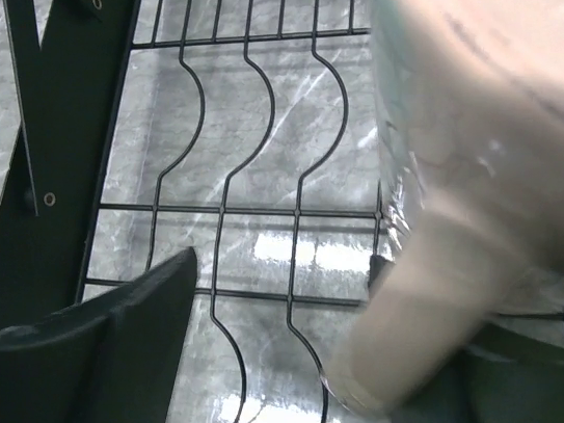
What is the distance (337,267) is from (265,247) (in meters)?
0.037

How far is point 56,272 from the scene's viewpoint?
18.4cm

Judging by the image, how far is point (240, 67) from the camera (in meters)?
0.233

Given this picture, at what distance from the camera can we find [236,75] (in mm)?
233

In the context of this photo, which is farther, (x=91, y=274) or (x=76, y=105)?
(x=91, y=274)

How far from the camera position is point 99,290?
21.7 centimetres

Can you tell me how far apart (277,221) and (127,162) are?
0.099 meters

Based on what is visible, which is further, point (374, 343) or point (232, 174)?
point (232, 174)

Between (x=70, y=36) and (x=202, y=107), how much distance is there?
73 mm

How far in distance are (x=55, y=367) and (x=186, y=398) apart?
0.482 ft

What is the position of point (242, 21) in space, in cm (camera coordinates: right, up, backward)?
(-2.3, 11.2, -24.1)

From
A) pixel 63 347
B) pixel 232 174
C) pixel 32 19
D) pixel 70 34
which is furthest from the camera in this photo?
pixel 232 174

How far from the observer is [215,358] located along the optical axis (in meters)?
0.199

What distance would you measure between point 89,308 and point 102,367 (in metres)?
0.016

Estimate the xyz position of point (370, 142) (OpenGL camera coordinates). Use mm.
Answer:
(44, 34, -202)

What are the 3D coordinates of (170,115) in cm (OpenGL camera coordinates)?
(-6.4, 5.5, -23.8)

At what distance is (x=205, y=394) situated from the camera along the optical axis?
19.6 cm

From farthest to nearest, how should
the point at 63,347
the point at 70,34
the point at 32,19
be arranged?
the point at 70,34, the point at 32,19, the point at 63,347

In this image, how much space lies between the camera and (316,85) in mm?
218

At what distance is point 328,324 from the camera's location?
0.188m

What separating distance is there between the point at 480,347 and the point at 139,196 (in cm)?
20.1

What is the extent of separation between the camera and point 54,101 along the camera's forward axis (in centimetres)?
17.6

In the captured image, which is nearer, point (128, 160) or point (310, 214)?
point (310, 214)
